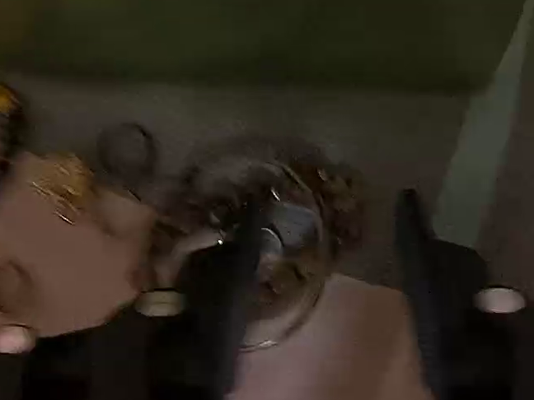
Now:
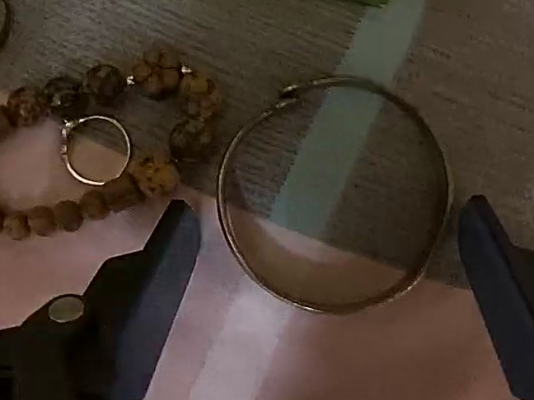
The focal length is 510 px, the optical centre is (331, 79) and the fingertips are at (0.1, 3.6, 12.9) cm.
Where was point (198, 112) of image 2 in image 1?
[342, 211]
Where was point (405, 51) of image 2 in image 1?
[509, 128]
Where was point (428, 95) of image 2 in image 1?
[533, 162]
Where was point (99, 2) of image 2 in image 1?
[232, 126]
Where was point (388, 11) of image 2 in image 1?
[490, 94]
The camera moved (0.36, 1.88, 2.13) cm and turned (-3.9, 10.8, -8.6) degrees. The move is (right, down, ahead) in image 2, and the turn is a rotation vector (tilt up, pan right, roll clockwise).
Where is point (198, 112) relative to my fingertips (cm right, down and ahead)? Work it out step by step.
In image 1: (342, 211)
Lens distortion: small
Corrected for the turn = (342, 211) rotated by (3.9, -10.8, 8.6) degrees = (228, 169)
Parallax in y = 169 − 112 = 57 px
Pixels from centre = 169 − 79 = 90 px
Depth = (focal length × move down − pixels from centre × move ahead) / parallax = (510 × 1.88 − 90 × 2.13) / 57 = (958.8 − 191.7) / 57 = 767.1 / 57 = 13.5 cm
Right of the camera = (x − centre x) × depth / focal length = (198 − 331) × 13.5 / 510 = -3.5 cm
Down from the camera = (y − centre y) × depth / focal length = (112 − 79) × 13.5 / 510 = 0.9 cm
From the fingertips = (right, down, depth) − fingertips = (-3.5, 0.9, 13.5) − (0.1, 3.6, 12.9) = (-3.6, -2.7, 0.6) cm
Is that point where the fingertips would close? no
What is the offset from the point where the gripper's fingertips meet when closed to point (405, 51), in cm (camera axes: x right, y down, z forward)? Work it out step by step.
In image 1: (509, 128)
Lens distortion: too large to triangulate
Estimated depth ≈ 14.2 cm
Right of the camera = (x − centre x) × depth / focal length = (405 − 331) × 14.2 / 510 = 2.1 cm
Down from the camera = (y − centre y) × depth / focal length = (51 − 79) × 14.2 / 510 = -0.8 cm
From the fingertips = (right, down, depth) − fingertips = (2.1, -0.8, 14.2) − (0.1, 3.6, 12.9) = (2.0, -4.4, 1.3) cm
Is that point where the fingertips would close? no
